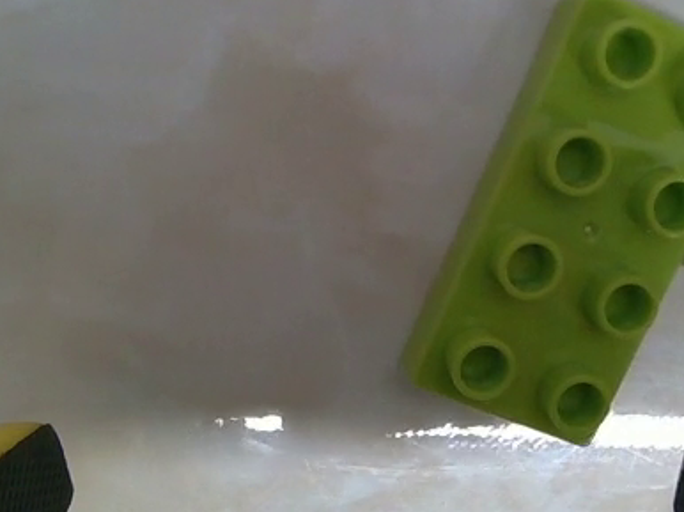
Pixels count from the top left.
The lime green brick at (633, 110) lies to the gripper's right.
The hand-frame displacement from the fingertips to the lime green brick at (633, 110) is 3.7 cm to the right, 4.1 cm up and 2.7 cm forward.
